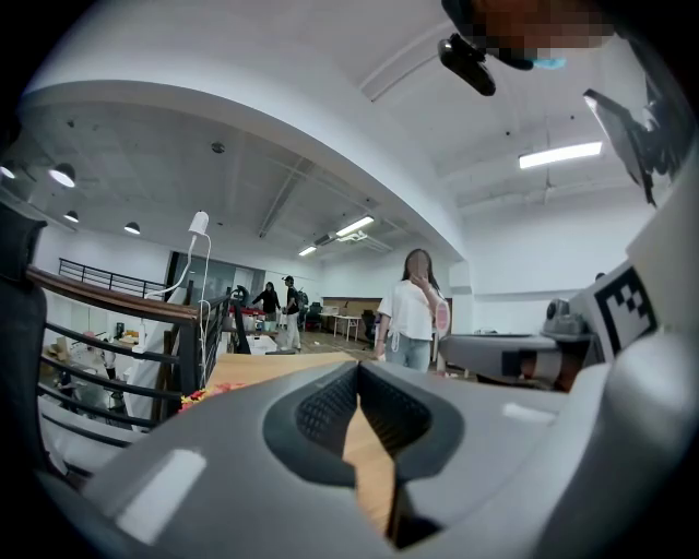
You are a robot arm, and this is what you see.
Distance, the point at column 232, row 382 to the point at column 451, row 270? (Unit: cm) Use a full sentence.
In the real scene, the point at column 232, row 382 and the point at column 451, row 270 are separated by 362cm, point to point.
Guess how far the point at column 451, row 270 is from the lens. (Unit: cm) Use a full sentence.
The range from the camera to the point at column 451, row 270 is 307cm.
Compare the depth of the point at column 232, row 382 and the point at column 312, row 316. Which is farther? Use a full sentence.
Measured from the camera, the farther of the point at column 232, row 382 and the point at column 312, row 316 is the point at column 312, row 316.
camera to the point at column 476, row 240 distance pls
(Unit: cm) Use a full sentence.
From the viewpoint of this photo, the point at column 476, row 240 is 284cm away.
depth of the point at column 267, row 222
(Unit: cm) Use a full sentence.
The point at column 267, row 222 appears at a camera distance of 419cm.
